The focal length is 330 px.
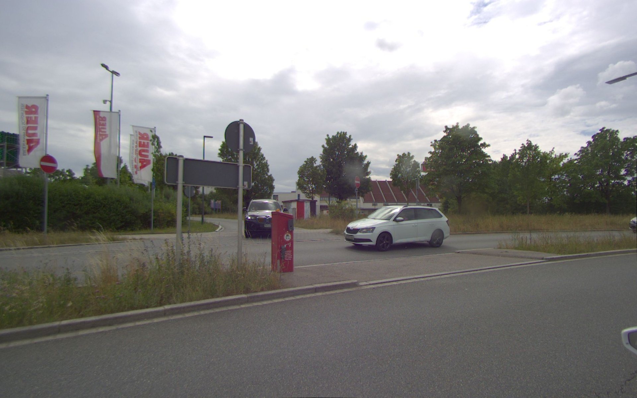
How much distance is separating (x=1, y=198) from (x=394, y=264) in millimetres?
17185

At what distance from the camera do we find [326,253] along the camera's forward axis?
9.61m

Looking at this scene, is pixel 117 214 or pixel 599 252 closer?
pixel 599 252

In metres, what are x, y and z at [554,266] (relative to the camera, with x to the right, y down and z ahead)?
(5.45, 1.46, 7.61)

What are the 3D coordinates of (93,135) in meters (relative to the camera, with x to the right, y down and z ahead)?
(-14.37, -4.00, 20.66)

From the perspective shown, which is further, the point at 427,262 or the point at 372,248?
the point at 372,248

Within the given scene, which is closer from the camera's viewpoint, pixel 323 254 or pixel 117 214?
pixel 323 254

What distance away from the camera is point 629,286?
5.92m

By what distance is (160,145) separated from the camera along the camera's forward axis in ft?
71.7

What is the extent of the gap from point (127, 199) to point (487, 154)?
38.9m

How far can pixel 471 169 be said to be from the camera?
3822 centimetres

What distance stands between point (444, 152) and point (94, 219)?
36156 mm

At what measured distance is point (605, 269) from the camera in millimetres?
7242

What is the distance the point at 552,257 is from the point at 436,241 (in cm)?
438

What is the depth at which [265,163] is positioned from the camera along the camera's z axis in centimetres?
5222

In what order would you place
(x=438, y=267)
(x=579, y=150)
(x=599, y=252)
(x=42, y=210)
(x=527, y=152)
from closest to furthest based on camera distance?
1. (x=438, y=267)
2. (x=599, y=252)
3. (x=42, y=210)
4. (x=527, y=152)
5. (x=579, y=150)

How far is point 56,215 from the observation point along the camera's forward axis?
15599 mm

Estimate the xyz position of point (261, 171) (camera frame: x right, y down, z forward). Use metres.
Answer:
(-9.67, -4.58, 52.94)

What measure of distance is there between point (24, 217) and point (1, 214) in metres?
0.78

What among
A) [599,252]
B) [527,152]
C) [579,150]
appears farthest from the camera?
[579,150]

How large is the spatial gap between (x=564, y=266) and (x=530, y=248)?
7.28 ft

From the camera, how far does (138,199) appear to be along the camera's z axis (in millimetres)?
18558

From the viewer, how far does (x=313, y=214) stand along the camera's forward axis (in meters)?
24.5
